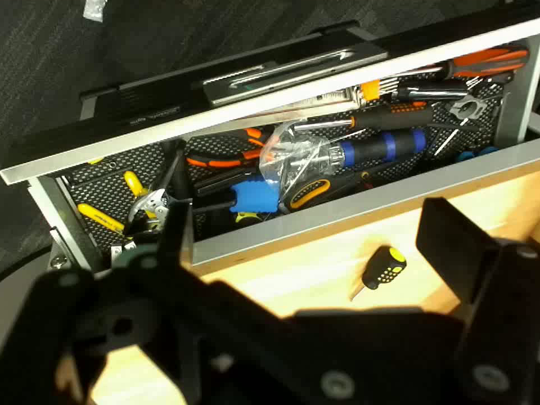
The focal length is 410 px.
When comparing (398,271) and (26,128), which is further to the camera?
(26,128)

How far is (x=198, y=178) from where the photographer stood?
0.53 m

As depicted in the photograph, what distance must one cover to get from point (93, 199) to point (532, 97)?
655 mm

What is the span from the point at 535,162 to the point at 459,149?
0.356 feet

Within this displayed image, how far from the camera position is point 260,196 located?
0.54 meters

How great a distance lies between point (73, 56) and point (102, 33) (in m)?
0.11

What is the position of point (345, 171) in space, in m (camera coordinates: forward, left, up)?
(0.615, -0.110, 0.046)

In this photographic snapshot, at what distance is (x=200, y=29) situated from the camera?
1.26m

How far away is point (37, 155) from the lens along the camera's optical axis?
16.54 inches

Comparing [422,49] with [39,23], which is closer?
[422,49]

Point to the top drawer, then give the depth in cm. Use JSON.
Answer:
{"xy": [247, 109], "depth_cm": 45.6}

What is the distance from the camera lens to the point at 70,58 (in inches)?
46.49

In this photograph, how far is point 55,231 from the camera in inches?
18.50

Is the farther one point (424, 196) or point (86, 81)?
point (86, 81)

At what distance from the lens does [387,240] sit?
0.57m

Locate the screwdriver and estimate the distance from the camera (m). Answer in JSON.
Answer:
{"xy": [385, 266], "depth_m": 0.550}

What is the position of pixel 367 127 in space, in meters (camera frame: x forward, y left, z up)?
(0.586, -0.135, 0.104)

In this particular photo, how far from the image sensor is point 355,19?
139.5cm

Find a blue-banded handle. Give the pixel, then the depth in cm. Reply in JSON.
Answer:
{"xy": [382, 147], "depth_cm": 59.8}

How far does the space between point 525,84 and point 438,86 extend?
15.5 centimetres
